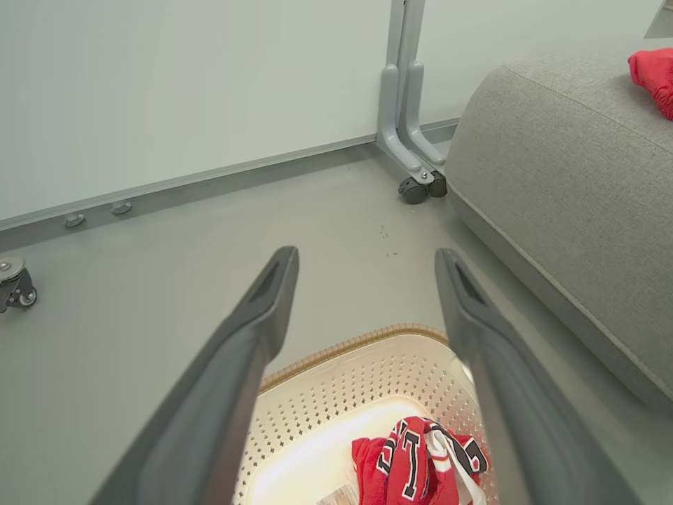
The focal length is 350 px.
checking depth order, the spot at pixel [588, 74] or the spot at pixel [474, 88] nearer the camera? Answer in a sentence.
Between the spot at pixel [588, 74] and the spot at pixel [474, 88], the lens is nearest to the spot at pixel [588, 74].

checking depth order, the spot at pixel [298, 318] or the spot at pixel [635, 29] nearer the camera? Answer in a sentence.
Between the spot at pixel [298, 318] and the spot at pixel [635, 29], the lens is nearest to the spot at pixel [298, 318].

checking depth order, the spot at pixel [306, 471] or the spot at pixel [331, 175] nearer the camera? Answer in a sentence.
Between the spot at pixel [306, 471] and the spot at pixel [331, 175], the lens is nearest to the spot at pixel [306, 471].

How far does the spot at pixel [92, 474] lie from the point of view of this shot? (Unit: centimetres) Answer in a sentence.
The camera is separated from the spot at pixel [92, 474] by 42.1 cm.

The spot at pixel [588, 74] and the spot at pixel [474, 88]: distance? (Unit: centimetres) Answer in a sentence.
The spot at pixel [588, 74] and the spot at pixel [474, 88] sit about 47.3 cm from each other.

